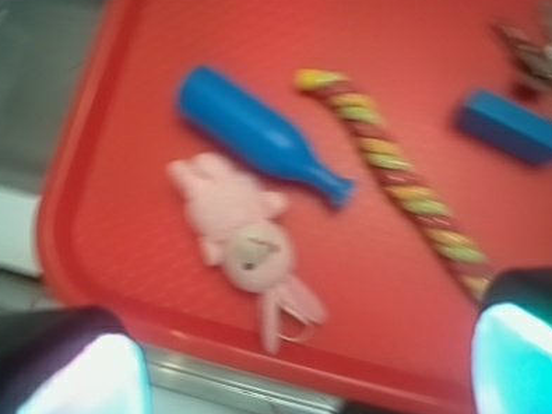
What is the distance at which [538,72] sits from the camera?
0.861 feet

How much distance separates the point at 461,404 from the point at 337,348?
69 mm

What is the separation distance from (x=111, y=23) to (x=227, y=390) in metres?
0.218

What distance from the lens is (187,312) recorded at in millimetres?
258

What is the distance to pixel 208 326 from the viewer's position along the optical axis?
0.828 feet

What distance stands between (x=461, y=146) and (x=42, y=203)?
0.238 m

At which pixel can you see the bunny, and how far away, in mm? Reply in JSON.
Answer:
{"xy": [248, 241], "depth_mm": 229}

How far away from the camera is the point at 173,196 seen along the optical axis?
0.267 m

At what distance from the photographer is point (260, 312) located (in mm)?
240

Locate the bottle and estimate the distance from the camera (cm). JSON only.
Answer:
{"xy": [256, 132], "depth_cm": 24.0}

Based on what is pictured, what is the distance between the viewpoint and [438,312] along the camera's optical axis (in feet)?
0.816

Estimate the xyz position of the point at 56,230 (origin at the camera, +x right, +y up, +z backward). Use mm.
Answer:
(-119, -13, -256)

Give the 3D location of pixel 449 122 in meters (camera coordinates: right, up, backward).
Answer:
(0.103, 0.050, -0.265)

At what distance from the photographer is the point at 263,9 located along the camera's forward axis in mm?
282

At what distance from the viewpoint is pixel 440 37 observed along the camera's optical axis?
27.4 cm

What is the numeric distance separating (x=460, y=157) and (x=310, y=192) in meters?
0.091
